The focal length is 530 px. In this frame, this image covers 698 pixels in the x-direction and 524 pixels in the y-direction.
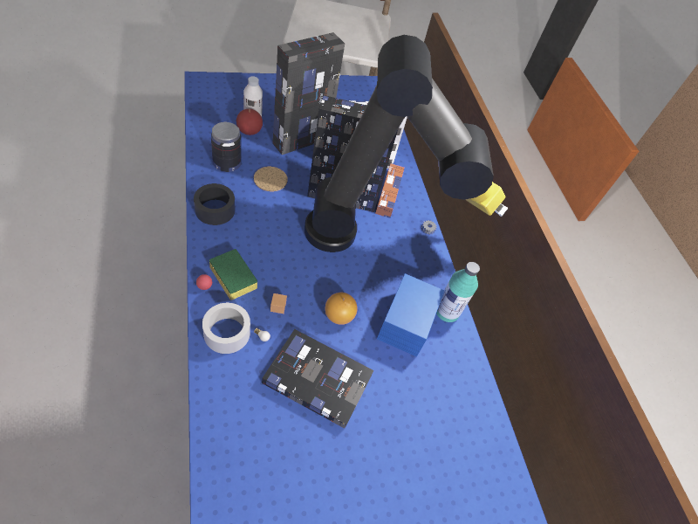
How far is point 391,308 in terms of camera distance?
119.9cm

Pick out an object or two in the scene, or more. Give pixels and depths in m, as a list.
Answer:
- bottle (458, 293): 1.209 m
- box (304, 88): 1.417 m

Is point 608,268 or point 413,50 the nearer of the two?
point 413,50

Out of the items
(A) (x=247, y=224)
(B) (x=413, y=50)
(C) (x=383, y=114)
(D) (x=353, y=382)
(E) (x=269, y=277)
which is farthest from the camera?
(A) (x=247, y=224)

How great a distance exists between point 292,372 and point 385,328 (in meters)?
0.230

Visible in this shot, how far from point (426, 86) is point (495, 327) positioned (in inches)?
29.09

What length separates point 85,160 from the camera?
2230 mm

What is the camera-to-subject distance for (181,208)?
2157 millimetres

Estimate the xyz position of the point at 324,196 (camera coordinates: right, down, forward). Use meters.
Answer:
(-0.061, -0.162, 1.297)

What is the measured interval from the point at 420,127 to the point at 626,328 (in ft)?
5.174

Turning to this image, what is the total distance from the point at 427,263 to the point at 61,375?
1211mm

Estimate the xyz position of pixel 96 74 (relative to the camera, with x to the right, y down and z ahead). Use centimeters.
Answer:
(-122.7, -90.9, 256.5)

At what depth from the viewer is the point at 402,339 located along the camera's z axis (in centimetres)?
120.2

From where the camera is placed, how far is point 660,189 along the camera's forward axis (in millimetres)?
2548

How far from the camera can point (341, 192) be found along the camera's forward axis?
4.070 feet

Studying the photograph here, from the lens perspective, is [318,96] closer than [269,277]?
No

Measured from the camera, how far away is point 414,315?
119.7 centimetres

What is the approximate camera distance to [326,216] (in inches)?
50.38
